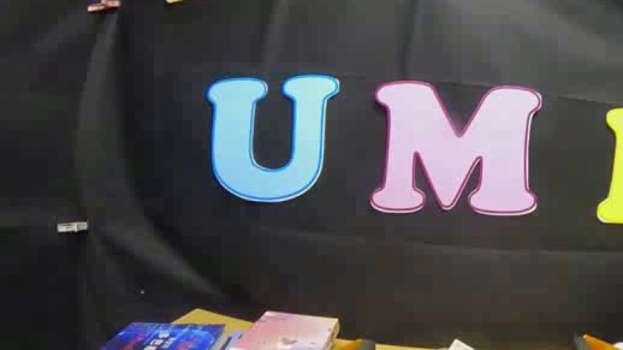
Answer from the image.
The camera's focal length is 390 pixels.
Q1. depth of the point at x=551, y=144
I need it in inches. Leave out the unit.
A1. 28.1

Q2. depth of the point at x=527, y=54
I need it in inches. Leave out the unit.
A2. 28.6

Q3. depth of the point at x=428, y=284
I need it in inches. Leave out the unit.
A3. 31.6

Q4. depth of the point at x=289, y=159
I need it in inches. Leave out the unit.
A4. 35.2

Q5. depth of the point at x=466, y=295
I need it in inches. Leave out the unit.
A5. 30.6

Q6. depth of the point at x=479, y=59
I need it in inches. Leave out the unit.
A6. 29.7

